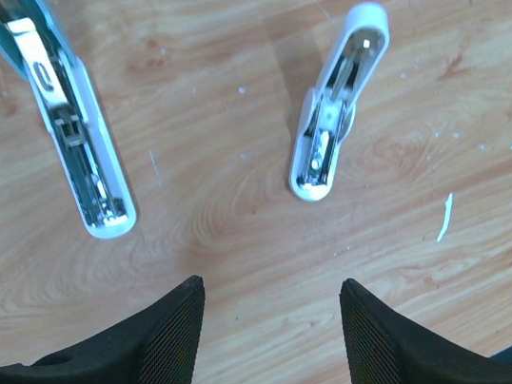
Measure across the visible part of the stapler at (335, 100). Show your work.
True span ≈ 2.9 cm
Endpoints: (309, 89), (355, 108)
Span in pixels = √((355 - 309)² + (108 - 89)²) = 50 px
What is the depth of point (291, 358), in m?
0.273
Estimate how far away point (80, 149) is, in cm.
21.3
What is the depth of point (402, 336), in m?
0.089
